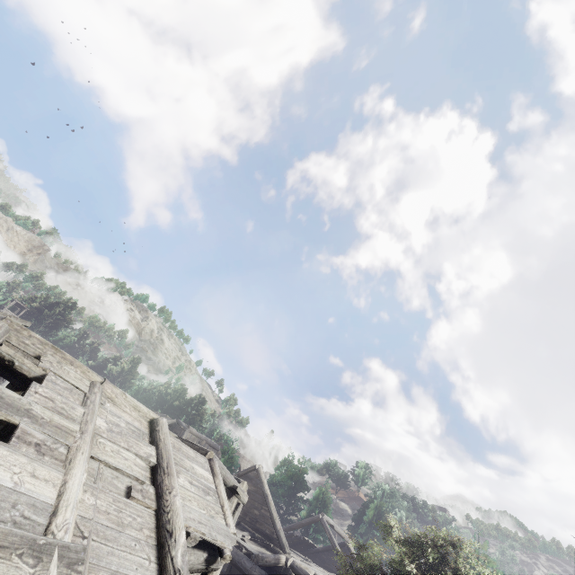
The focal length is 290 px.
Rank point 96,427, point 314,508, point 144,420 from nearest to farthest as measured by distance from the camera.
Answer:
point 96,427
point 144,420
point 314,508

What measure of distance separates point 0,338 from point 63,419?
7.44 ft

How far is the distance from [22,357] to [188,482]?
7478mm

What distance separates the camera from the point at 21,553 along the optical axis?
136 inches

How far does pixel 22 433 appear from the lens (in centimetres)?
484

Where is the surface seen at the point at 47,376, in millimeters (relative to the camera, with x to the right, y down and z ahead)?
(-5303, 1973, 6344)

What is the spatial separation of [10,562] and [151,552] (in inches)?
94.2

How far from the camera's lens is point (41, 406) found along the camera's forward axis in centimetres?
561

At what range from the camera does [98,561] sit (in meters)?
4.21

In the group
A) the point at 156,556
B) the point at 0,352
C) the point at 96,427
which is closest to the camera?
the point at 156,556

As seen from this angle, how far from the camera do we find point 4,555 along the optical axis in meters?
3.34

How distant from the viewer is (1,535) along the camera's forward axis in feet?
11.4

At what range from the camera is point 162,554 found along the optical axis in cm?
508

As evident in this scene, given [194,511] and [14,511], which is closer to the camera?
[14,511]

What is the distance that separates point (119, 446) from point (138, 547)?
2.13 m

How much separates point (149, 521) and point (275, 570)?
43.6 ft

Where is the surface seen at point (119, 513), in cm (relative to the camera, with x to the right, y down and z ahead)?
(-299, 404, 514)

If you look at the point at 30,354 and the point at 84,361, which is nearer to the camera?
the point at 30,354

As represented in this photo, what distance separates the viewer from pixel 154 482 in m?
6.48

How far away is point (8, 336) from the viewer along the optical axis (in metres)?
6.48

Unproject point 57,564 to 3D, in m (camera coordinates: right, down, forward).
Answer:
(-2.93, 3.52, 3.65)

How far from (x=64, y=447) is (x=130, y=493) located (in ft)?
5.05

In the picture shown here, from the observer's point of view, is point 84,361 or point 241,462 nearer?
point 241,462
